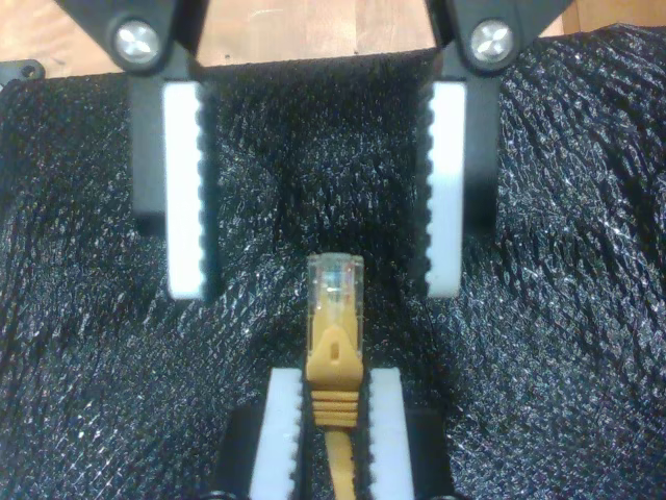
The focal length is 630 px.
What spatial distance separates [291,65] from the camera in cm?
45.8

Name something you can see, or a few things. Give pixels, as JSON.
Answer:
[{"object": "clear plug", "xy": [335, 280]}]

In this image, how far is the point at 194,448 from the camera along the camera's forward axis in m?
0.218

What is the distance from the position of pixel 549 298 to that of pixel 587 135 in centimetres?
11.1

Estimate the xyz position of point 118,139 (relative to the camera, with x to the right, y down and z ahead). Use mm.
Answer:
(-158, -77, 454)

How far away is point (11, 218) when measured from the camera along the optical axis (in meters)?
0.451

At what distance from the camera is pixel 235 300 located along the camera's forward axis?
1.396 ft

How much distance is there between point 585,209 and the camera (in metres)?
0.415

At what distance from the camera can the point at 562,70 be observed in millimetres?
433

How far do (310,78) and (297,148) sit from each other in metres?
0.053

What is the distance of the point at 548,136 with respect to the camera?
42.4cm

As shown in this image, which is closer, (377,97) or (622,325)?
(622,325)

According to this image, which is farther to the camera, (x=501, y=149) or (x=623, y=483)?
(x=501, y=149)

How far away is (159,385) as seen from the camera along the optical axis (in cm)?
42.0

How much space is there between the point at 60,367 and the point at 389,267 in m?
0.230

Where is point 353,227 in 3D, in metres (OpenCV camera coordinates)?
(0.009, -0.014, 0.427)

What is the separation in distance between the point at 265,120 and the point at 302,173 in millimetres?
48

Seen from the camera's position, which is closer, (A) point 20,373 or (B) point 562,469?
(B) point 562,469
